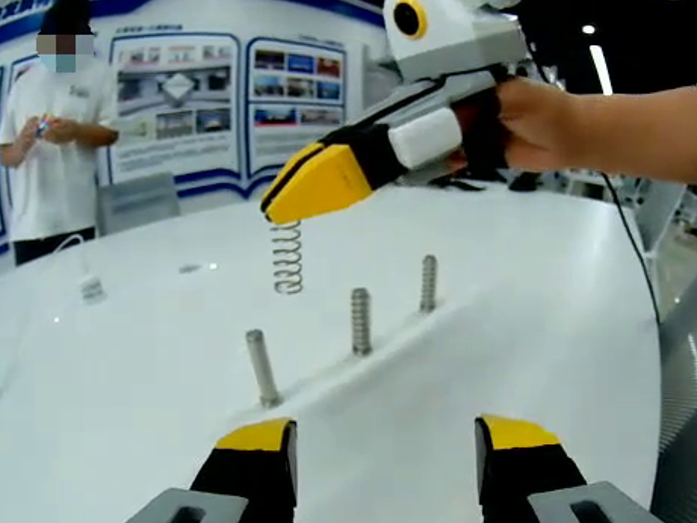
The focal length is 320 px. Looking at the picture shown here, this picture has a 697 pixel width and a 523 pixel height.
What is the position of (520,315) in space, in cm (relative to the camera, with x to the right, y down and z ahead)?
(18.5, 5.8, 30.7)

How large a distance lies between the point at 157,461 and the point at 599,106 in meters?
0.373

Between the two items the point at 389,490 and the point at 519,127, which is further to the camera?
the point at 519,127

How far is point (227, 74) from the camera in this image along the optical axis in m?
1.919

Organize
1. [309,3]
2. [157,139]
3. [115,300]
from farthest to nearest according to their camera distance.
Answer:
[309,3] > [157,139] > [115,300]

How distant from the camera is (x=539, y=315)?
0.992ft

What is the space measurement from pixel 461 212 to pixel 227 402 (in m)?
0.764

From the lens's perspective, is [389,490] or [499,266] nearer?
[389,490]

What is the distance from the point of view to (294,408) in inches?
8.16

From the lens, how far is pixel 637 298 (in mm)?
307

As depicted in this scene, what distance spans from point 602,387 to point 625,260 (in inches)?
16.95

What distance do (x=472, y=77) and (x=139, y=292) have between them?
1.557 ft

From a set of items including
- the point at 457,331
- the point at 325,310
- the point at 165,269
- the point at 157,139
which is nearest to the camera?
the point at 457,331

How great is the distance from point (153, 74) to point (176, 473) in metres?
2.304

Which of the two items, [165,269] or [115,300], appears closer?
[115,300]

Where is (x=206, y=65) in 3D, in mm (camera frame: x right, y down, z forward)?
(-1032, -1371, 1789)

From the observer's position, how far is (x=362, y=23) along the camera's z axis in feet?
8.147

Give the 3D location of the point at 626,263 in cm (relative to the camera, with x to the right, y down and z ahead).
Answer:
(51.9, 0.0, 43.4)

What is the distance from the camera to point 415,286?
389 millimetres

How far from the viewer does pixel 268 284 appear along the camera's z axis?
0.411 m

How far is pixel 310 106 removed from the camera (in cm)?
244.7

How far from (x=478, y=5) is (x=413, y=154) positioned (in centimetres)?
10.2

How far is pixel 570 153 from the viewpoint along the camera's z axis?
16.6cm
